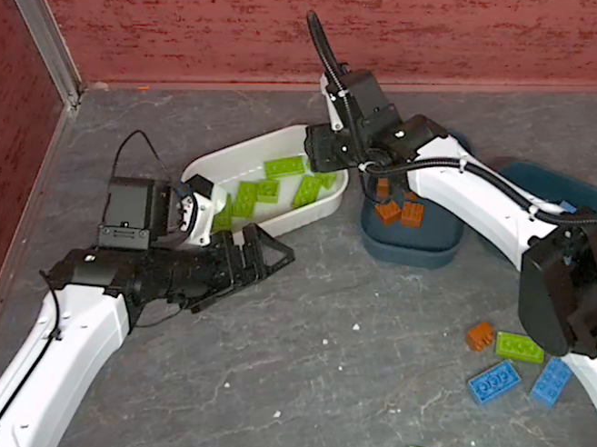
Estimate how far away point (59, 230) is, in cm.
104.7
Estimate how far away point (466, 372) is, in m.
0.897
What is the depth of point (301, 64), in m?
1.250
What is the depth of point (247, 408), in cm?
86.3
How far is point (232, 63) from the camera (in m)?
1.248
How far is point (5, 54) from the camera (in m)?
1.069
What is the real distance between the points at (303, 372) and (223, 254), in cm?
26.4
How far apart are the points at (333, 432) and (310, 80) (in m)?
0.670
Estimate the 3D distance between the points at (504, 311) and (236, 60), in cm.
66.1
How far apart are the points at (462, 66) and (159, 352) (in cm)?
72.8
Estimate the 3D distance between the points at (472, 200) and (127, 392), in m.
0.539
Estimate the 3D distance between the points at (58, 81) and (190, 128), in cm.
27.8
